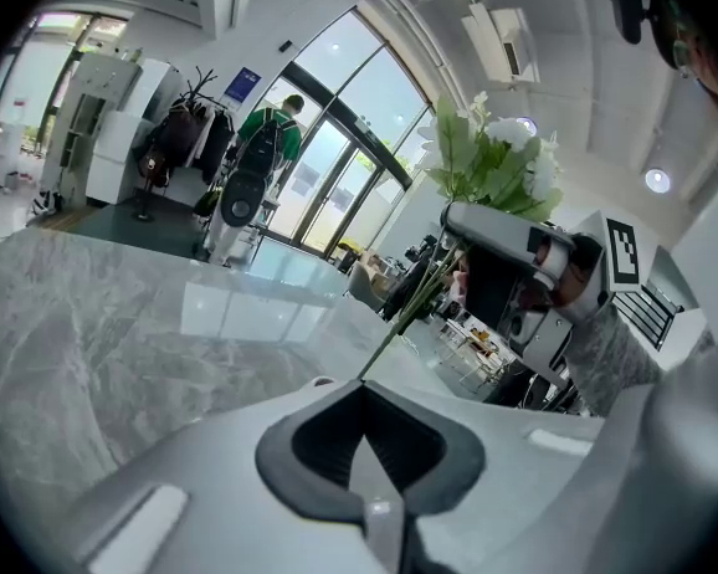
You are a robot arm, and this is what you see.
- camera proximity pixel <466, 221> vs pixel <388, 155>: Pixel <466, 221>
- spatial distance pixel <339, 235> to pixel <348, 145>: 1.81 metres
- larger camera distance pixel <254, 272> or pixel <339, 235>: Pixel <339, 235>
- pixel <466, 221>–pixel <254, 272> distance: 2.30 metres
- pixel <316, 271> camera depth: 3.27 metres
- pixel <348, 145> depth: 3.03 metres
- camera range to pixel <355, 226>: 4.13 metres
